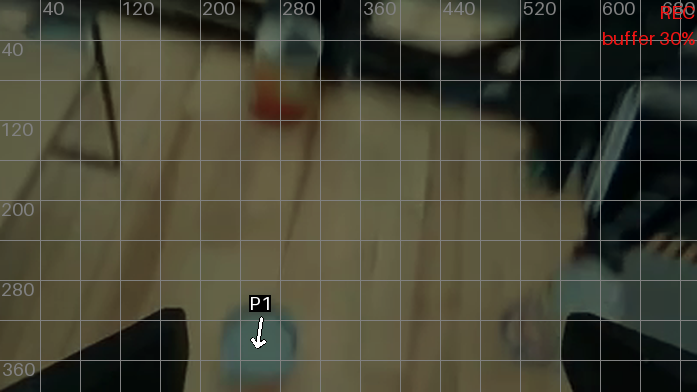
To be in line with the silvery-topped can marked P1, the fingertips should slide 7.3 centimetres left.
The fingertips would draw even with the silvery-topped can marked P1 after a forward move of 30.1 centimetres.
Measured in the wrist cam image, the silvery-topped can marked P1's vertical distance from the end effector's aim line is 17.6 centimetres down.
